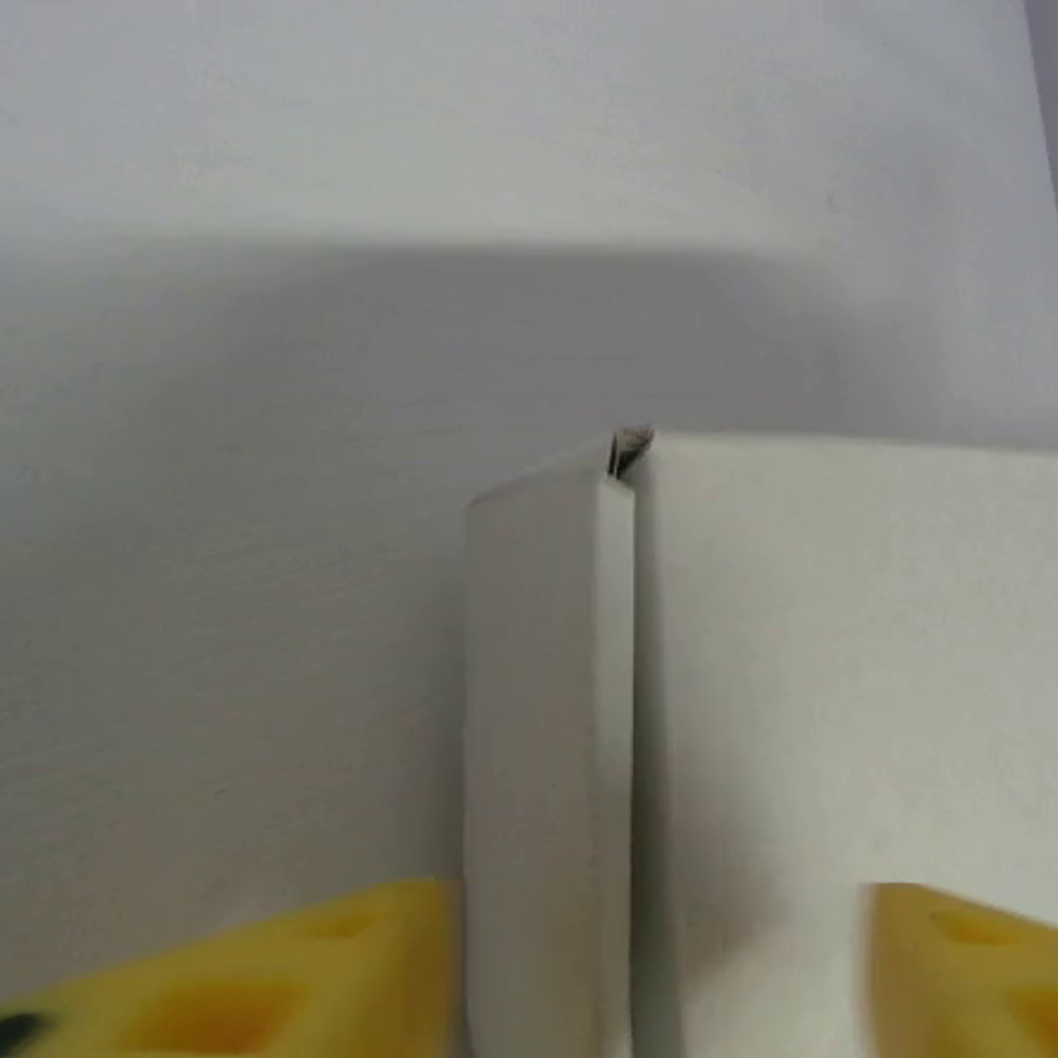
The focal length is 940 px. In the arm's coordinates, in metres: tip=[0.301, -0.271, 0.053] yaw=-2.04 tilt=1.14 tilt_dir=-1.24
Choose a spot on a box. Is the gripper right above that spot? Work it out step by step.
Box: pixel (785, 672)
Where the gripper would land: (656, 924)
Error right in the image: about 0.008 m
Error up in the image: about 0.026 m
Image right, in the arm's axes = (cos(yaw), sin(yaw)) = (cos(-2.04), sin(-2.04)) = (-0.452, -0.892)
Image up, in the arm's axes = (-sin(yaw), cos(yaw)) = (0.892, -0.452)
Move = error right * image right + error up * image up = 0.008 * (-0.452, -0.892) + 0.026 * (0.892, -0.452) = (0.020, -0.019) m
Target = tip + move = (0.301, -0.271) + (0.020, -0.019) = (0.321, -0.290) m
Length of the move = sqrt(0.020^2 + (-0.019)^2) = 0.028 m
Lined up (within 0.02 m)? 0.028 >= 0.02, so no
